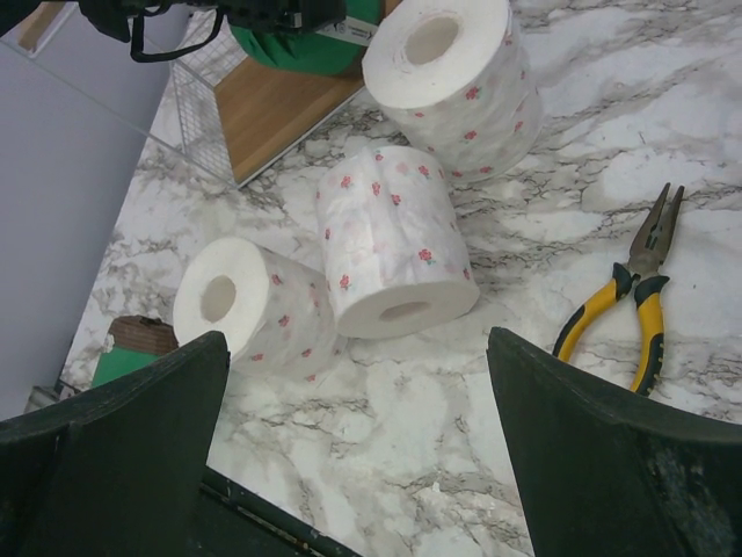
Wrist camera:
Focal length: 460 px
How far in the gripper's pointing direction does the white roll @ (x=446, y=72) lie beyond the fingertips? 22.2cm from the fingertips.
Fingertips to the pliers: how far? I estimate 25.4cm.
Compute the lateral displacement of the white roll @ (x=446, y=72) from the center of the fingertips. It's 5.7cm right.
